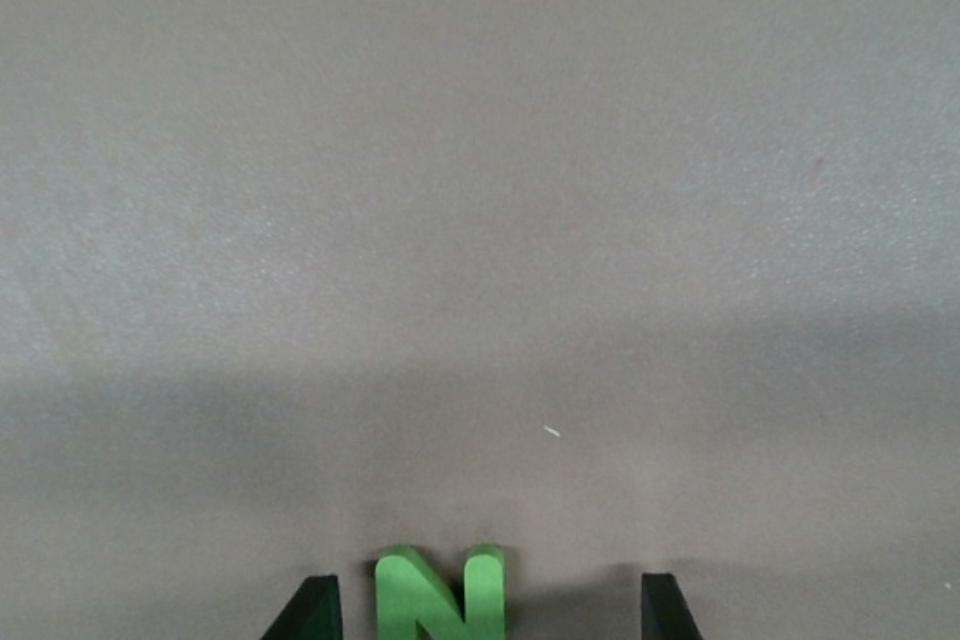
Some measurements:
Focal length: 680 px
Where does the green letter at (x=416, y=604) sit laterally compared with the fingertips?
Left: 17 mm.
